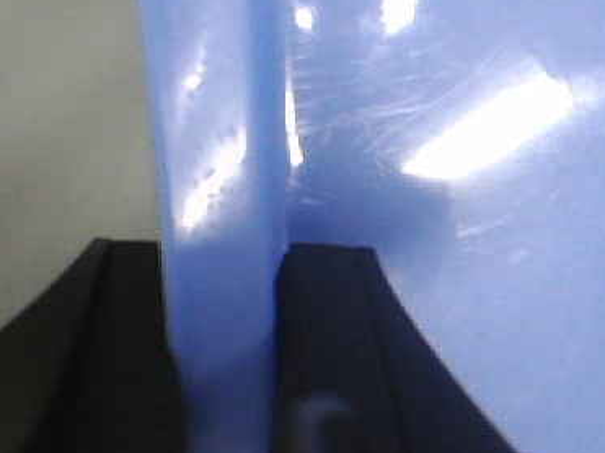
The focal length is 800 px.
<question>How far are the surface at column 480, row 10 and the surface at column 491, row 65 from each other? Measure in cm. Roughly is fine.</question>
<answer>About 1 centimeter.</answer>
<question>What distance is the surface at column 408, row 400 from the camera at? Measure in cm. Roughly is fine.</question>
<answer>About 8 centimeters.</answer>
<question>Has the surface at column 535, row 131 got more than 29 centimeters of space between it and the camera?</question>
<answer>No.</answer>
